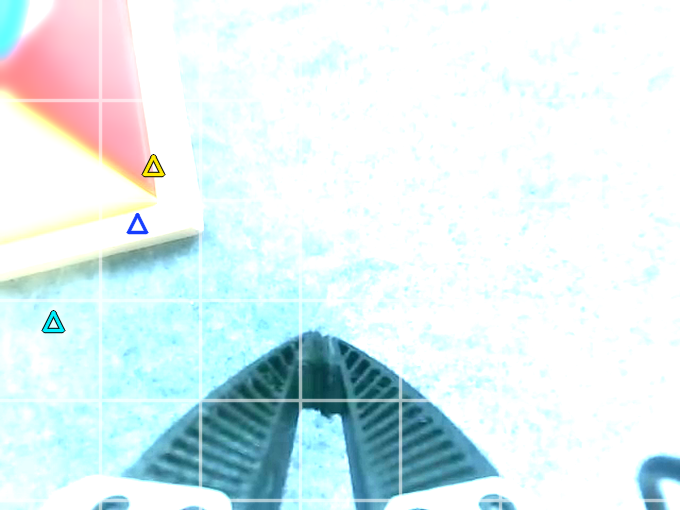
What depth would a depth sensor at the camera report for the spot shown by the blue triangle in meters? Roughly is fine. The spot shown by the blue triangle is at a depth of 0.14 m.
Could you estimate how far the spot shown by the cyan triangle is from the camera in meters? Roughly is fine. Seen from the camera, the spot shown by the cyan triangle lies at a depth of 0.15 m.
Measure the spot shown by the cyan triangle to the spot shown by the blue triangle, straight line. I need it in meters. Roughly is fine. The Euclidean distance from the spot shown by the cyan triangle to the spot shown by the blue triangle measures 0.04 m.
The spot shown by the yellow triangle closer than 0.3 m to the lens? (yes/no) Yes.
